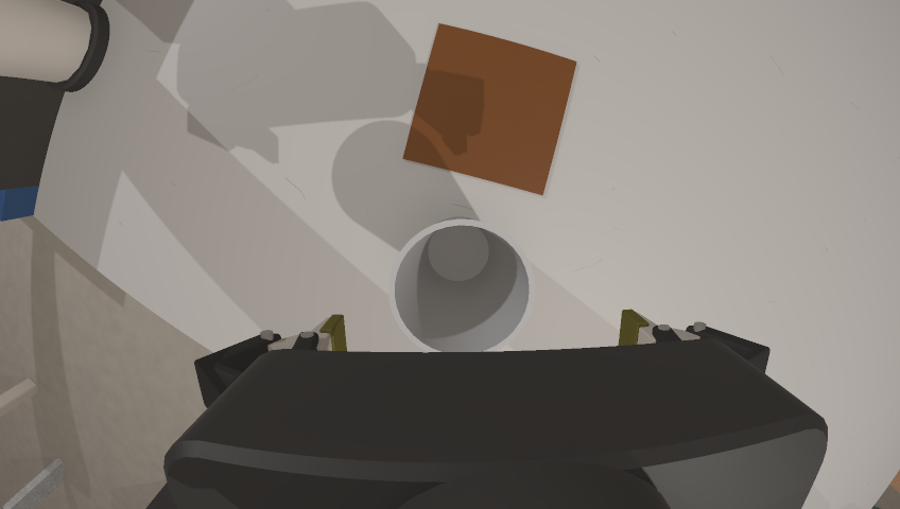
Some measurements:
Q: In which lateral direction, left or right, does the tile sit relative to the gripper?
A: Right
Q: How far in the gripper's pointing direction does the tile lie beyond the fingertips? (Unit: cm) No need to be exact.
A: 15 cm
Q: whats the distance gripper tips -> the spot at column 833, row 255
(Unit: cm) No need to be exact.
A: 40 cm
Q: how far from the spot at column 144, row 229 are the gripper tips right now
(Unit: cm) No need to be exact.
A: 32 cm
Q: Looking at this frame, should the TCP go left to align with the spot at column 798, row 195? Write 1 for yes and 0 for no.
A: 0
